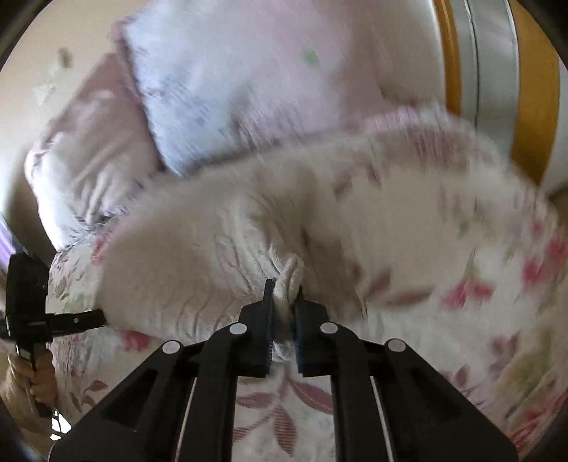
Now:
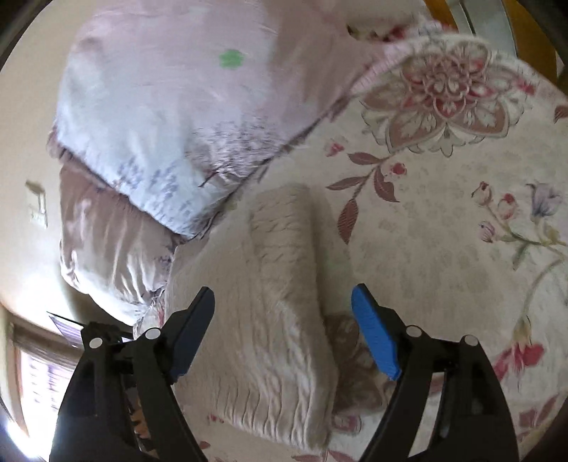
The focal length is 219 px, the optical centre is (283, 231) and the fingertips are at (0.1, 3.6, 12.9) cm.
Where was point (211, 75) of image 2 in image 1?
[290, 59]
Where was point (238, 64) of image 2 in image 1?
[311, 63]
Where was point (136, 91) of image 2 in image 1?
[233, 34]
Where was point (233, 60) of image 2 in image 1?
[309, 59]
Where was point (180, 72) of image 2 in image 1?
[273, 42]
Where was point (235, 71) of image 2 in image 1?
[306, 67]
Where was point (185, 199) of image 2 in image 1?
[199, 134]
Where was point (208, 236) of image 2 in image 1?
[199, 177]
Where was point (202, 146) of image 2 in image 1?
[245, 99]
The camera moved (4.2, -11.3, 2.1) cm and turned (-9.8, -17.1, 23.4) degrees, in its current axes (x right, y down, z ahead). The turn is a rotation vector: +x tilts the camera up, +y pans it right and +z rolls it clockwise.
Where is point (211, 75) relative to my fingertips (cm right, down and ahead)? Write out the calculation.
Match in image 1: (290, 59)
Lens distortion: too large to triangulate
Depth ≈ 17.2 cm
Right of the camera ≈ -7.3 cm
Down from the camera ≈ -15.8 cm
Offset = (right, down, depth) − fingertips = (-7.3, -15.8, 17.2) − (0.1, 3.6, 12.9) = (-7.4, -19.4, 4.3) cm
Between the fingers? no
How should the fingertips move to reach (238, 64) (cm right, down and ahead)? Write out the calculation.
Match in image 1: (311, 63)
Lens distortion: too large to triangulate
Depth ≈ 16.6 cm
Right of the camera ≈ -4.5 cm
Down from the camera ≈ -16.4 cm
Offset = (right, down, depth) − fingertips = (-4.5, -16.4, 16.6) − (0.1, 3.6, 12.9) = (-4.6, -20.0, 3.7) cm
Between the fingers? no
